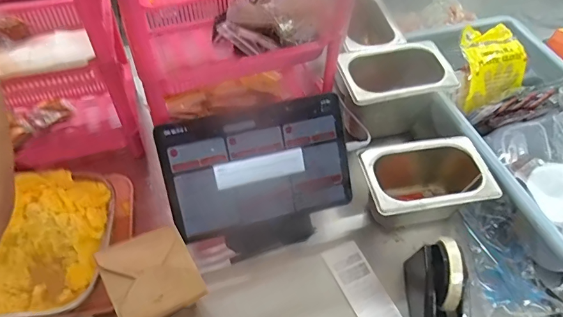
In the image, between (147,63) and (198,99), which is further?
(198,99)

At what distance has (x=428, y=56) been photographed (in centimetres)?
67.0

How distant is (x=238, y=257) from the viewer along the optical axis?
616 millimetres

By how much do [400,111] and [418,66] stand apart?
10.1 cm

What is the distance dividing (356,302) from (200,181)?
264 millimetres

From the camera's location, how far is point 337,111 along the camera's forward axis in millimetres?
582

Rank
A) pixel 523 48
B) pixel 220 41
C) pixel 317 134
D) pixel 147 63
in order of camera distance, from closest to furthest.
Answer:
pixel 147 63
pixel 317 134
pixel 220 41
pixel 523 48

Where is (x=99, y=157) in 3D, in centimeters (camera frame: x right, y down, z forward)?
(-31.0, -0.2, 72.0)

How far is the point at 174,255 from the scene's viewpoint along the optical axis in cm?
52.7

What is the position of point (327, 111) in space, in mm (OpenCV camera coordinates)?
(63, -65, 577)

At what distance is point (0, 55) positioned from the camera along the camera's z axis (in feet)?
2.01

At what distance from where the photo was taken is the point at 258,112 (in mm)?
558

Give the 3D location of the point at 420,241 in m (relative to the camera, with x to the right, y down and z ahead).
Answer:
(0.204, 0.122, 0.621)

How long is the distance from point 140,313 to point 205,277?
113 mm

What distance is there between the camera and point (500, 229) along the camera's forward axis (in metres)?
0.62

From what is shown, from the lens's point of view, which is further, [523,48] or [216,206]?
[523,48]

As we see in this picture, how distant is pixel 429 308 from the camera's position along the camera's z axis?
51.7 cm

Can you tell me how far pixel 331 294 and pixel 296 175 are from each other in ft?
0.61

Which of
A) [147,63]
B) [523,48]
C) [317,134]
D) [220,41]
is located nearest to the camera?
[147,63]

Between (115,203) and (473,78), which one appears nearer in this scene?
(115,203)

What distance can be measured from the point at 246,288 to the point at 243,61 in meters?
0.33

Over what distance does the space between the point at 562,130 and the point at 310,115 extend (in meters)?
0.40

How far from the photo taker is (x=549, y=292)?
0.58 metres
